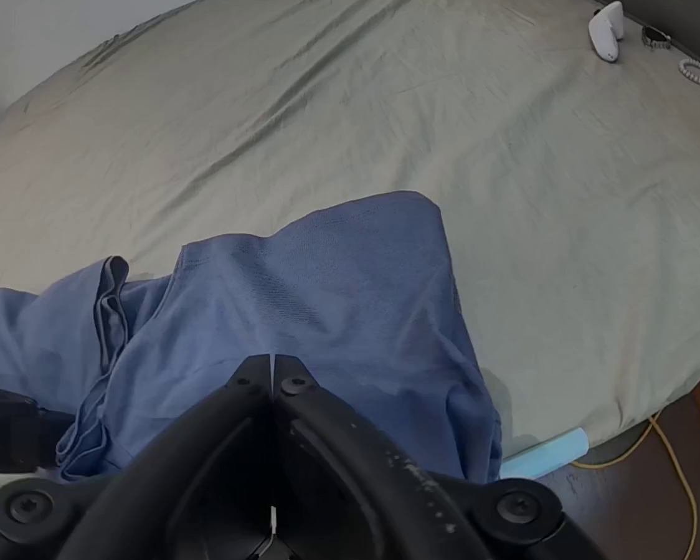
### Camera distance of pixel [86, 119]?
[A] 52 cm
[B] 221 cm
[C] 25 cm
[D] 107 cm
[A]

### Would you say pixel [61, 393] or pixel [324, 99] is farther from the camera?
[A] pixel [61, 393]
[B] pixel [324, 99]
[B]

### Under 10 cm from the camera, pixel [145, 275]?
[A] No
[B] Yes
[A]

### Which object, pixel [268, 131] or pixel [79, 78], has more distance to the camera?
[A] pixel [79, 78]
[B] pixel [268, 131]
[A]

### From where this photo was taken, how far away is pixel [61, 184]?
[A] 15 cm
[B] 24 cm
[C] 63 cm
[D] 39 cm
[D]

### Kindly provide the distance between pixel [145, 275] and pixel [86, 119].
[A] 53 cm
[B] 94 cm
[A]

